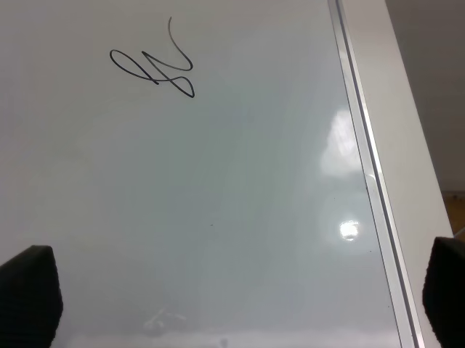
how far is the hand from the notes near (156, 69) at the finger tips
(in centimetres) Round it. Approximately 41 centimeters.
